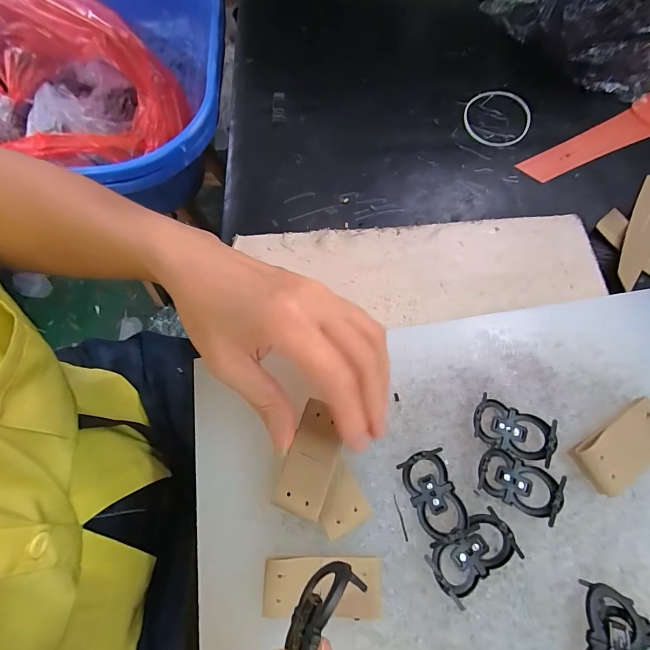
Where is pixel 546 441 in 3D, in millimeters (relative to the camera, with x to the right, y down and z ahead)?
(132, 70, 207)

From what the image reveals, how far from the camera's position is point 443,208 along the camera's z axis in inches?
12.99

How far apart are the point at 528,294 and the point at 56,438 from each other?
356 millimetres

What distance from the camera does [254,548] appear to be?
20.2cm

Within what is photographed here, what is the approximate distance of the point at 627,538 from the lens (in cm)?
19.7

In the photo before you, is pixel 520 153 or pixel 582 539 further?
pixel 520 153

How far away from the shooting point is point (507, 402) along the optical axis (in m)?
0.221

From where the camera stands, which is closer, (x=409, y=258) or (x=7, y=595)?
(x=7, y=595)

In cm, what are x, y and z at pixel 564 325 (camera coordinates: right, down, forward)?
(16.6, 0.1, 24.0)

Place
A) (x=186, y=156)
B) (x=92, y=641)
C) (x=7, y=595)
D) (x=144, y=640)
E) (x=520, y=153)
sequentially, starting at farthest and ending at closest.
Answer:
1. (x=186, y=156)
2. (x=520, y=153)
3. (x=144, y=640)
4. (x=92, y=641)
5. (x=7, y=595)

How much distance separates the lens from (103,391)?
33.1cm

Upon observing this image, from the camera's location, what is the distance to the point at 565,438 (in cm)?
21.5

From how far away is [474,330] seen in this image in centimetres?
24.3

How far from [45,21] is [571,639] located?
845 millimetres

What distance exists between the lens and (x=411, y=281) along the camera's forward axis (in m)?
0.276

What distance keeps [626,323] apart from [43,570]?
15.66 inches

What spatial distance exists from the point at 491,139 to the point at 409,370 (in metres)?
0.283

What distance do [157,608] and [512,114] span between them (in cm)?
58.4

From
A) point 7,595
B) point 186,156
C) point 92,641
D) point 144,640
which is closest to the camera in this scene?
point 7,595

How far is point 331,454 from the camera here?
19.5 cm

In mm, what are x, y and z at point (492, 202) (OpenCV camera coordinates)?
(163, -119, 335)

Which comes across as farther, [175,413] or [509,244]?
[175,413]

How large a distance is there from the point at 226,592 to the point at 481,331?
0.224m
